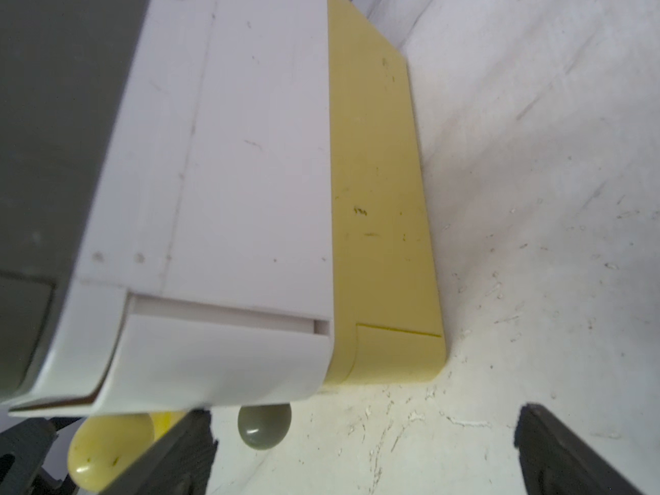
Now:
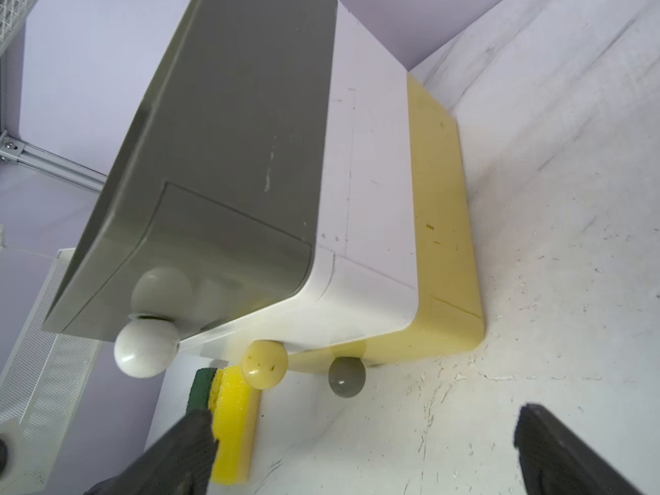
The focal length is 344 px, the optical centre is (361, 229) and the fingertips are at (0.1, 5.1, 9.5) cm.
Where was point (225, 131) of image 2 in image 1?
out of view
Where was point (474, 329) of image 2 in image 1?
[431, 356]
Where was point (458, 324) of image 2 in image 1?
[404, 354]
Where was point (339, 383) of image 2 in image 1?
[250, 433]
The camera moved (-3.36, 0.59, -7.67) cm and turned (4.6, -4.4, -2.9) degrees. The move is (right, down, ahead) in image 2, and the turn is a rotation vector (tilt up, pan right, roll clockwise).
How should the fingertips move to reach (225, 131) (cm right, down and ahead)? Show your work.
Same point in image 1: out of view, so can't triangulate
Estimated depth: about 13.9 cm
Right of the camera: about -5.5 cm
Down from the camera: about -3.7 cm
Offset = (right, down, depth) - fingertips = (-5.5, -3.7, 13.9) - (0.1, 5.1, 9.5) = (-5.6, -8.8, 4.4) cm
Between the fingers? no
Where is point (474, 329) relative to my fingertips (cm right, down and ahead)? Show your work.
Same point in image 1: (431, 356)
Lens distortion: small
Corrected for the turn = (431, 356) rotated by (-4.6, 4.4, 2.9) degrees = (454, 395)
Parallax in y = 395 - 329 = 66 px
Pixels from centre = 395 - 229 = 166 px
Depth = (focal length * move down - pixels from centre * move ahead) / parallax = (344 * 0.59 - 166 * (-7.67)) / 66 = (202.96 - (-1273.22)) / 66 = 1476.18 / 66 = 22.4 cm
Right of the camera: about 7.4 cm
Down from the camera: about 6.1 cm
Offset = (right, down, depth) - fingertips = (7.4, 6.1, 22.4) - (0.1, 5.1, 9.5) = (7.3, 1.0, 12.9) cm
Between the fingers? no
